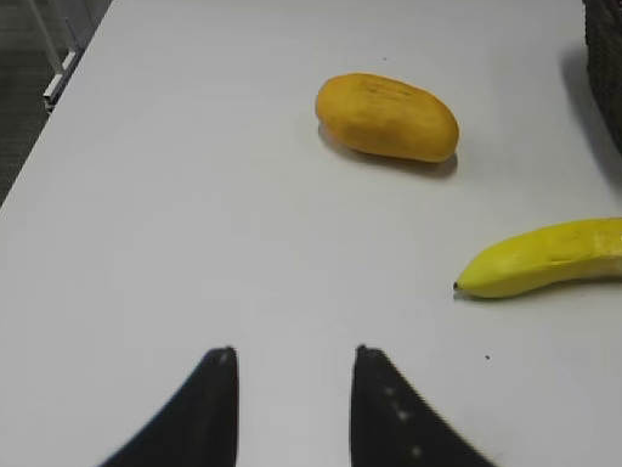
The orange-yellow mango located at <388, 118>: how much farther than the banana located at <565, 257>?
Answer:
0.061 meters.
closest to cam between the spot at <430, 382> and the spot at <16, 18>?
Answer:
The spot at <430, 382>.
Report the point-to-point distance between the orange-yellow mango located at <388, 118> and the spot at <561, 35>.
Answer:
0.238 meters.
